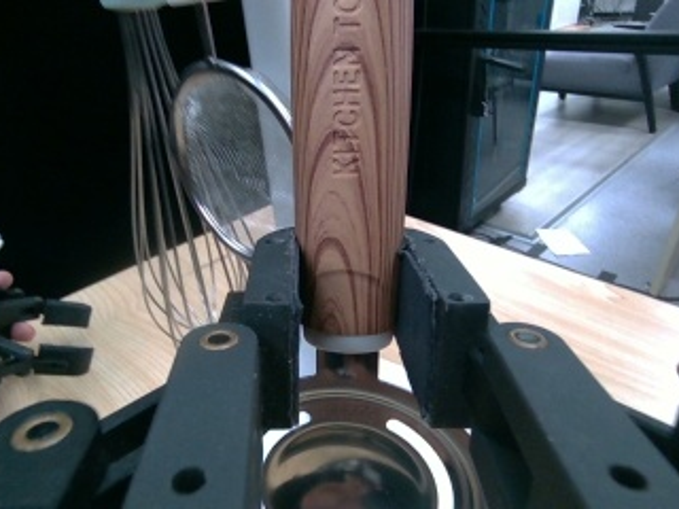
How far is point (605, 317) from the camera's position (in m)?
0.44

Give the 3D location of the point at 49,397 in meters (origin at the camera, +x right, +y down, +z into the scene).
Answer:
(-0.253, 0.125, 0.389)

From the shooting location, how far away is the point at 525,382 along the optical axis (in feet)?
0.21

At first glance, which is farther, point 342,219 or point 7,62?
point 7,62

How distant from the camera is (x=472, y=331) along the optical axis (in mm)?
76

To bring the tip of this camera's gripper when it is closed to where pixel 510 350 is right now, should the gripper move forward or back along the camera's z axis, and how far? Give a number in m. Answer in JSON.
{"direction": "back", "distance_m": 0.043}

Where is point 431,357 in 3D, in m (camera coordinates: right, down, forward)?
(0.015, 0.017, 0.078)

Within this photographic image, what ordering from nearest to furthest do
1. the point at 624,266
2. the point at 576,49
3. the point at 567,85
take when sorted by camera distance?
the point at 576,49, the point at 624,266, the point at 567,85

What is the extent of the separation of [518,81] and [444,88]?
585 millimetres

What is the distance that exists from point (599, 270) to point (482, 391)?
1.82m

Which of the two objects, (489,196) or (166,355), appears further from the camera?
(489,196)

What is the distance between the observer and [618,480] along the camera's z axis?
5.1cm

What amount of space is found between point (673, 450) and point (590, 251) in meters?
1.93

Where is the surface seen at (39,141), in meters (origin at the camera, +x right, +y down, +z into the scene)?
(-0.589, -0.223, 0.872)

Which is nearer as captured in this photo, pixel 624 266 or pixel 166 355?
pixel 166 355

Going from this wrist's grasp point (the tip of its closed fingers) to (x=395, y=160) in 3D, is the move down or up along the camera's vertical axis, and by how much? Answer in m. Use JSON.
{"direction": "up", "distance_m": 0.026}

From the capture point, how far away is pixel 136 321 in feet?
1.56

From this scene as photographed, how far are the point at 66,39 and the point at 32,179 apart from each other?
0.916 feet

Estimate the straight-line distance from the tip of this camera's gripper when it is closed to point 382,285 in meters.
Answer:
0.02

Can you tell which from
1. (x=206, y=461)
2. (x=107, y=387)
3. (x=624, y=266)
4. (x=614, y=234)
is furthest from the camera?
(x=614, y=234)

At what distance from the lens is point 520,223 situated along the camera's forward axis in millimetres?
1982

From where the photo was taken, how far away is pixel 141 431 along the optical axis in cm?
6.7

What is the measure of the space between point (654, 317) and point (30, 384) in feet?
1.89

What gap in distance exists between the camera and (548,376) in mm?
64

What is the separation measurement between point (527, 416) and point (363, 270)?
0.147 feet

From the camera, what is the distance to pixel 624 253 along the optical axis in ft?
5.71

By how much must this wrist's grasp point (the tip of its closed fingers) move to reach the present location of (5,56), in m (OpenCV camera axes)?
(-0.602, -0.362, 0.679)
